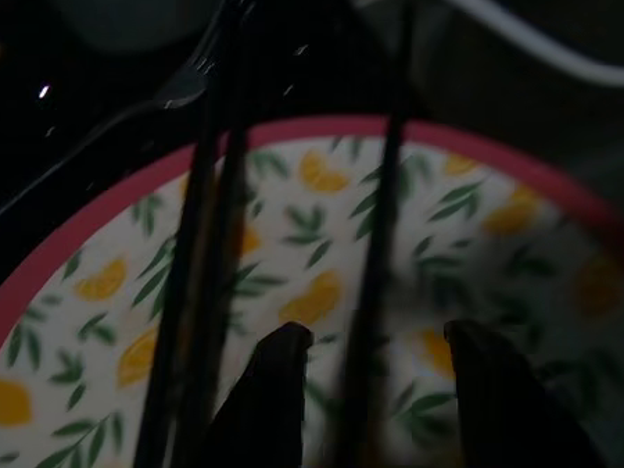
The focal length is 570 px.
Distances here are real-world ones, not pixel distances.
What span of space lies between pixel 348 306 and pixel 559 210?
0.222ft

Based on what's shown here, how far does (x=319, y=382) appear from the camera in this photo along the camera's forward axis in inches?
6.20

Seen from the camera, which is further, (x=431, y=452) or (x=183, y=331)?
(x=183, y=331)

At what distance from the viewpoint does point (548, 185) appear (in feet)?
0.547

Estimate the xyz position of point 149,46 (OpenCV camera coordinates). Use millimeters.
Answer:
(-76, -87, 270)

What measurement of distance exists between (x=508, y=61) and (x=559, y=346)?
0.231 m

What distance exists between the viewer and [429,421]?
145mm

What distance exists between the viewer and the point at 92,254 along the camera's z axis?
0.196m

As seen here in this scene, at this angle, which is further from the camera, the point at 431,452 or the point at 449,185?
the point at 449,185

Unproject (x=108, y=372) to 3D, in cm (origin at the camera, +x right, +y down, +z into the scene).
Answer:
(-6.2, 4.3, 17.1)

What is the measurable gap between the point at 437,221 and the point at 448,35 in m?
0.168

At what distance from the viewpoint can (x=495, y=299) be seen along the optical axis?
15.9 cm

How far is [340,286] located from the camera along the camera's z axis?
0.175 meters

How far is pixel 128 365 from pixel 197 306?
2.8 centimetres

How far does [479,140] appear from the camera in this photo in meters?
0.182

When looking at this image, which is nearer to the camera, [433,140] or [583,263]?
[583,263]

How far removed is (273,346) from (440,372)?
7.4 cm

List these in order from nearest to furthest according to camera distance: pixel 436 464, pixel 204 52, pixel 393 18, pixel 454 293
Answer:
1. pixel 436 464
2. pixel 454 293
3. pixel 204 52
4. pixel 393 18

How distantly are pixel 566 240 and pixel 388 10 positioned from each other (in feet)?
0.643

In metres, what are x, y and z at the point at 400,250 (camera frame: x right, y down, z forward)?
(0.028, 0.005, 0.176)

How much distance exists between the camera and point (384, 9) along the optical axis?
1.011 ft

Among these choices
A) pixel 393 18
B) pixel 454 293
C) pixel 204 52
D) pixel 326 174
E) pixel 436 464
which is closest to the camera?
pixel 436 464

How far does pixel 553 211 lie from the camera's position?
0.533 feet
